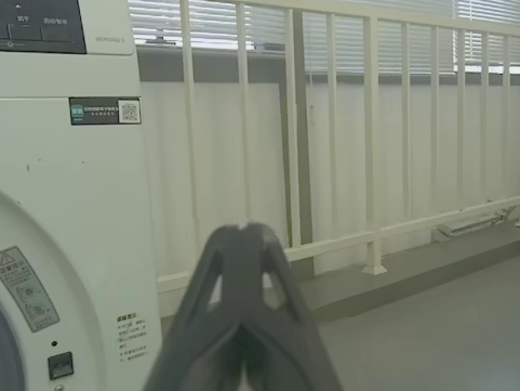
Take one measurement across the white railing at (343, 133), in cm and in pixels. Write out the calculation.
Physical size ~ 73.8 cm
Opposite edges: (332, 252), (357, 3)
Apparent size = sqrt((357 - 332)**2 + (252 - 3)**2) = 250 px
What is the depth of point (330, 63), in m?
1.549
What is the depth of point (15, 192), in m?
0.429
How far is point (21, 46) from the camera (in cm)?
44.2
